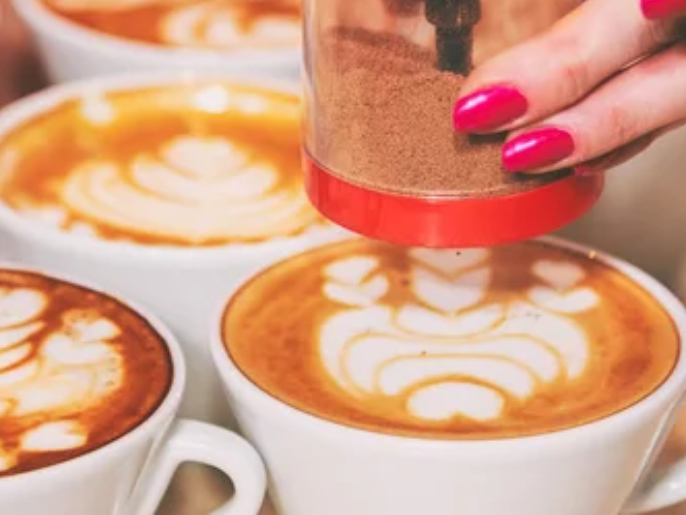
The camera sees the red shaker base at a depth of 0.527 m.
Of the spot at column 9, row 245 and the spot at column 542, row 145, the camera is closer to the spot at column 542, row 145.
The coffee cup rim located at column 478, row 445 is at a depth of 0.517 m.
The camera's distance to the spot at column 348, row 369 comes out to 0.564 m.
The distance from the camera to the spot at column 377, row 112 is 0.542 m.
